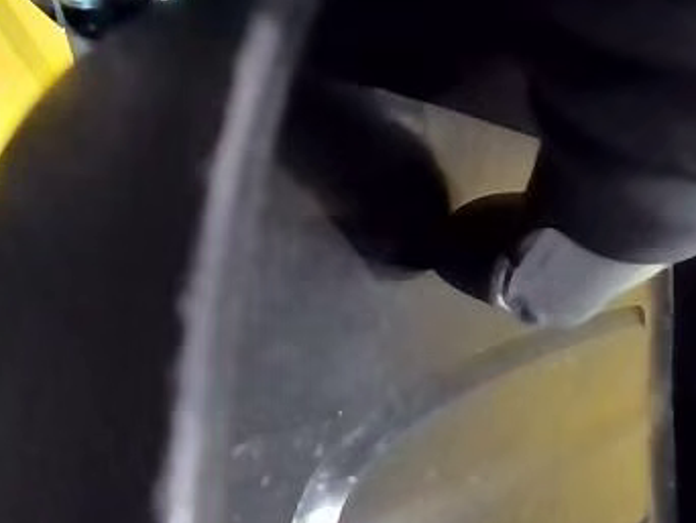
In terms of distance to the camera, which is greater: point 558,391 or point 401,114? point 558,391
What's farther from the viewpoint: point 562,277 or point 39,121? point 562,277
What's the distance from my viewpoint to point 416,489? Report lengths in centimetres. 10.8
At what distance from the camera does point 80,403 appear? Report lengths in centimetres. 5.1
Let me know the depth of point 383,106. Report lengths in centimetres. 9.8
For the log: distance between point 562,277 and point 80,403? Report lengths in centimetres. 7.2
What's the distance between point 39,121 and point 383,106? Report lengths in centimetres. 5.0
